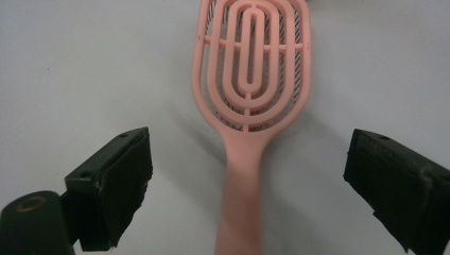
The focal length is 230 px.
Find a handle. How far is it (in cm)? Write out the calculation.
Pixel: (239, 233)
Opposite edges: (223, 196), (260, 197)
Apparent size = sqrt((260 - 223)**2 + (197 - 196)**2) = 37 px
Actual size ~ 2.1 cm
Distance from the camera = focal length * actual size / apparent size = 230 * 2.1 / 37 = 13.1 cm
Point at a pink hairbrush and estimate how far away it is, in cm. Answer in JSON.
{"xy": [251, 85], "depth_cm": 14.1}
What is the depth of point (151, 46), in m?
0.182
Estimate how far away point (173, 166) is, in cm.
15.8
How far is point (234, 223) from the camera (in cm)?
12.5
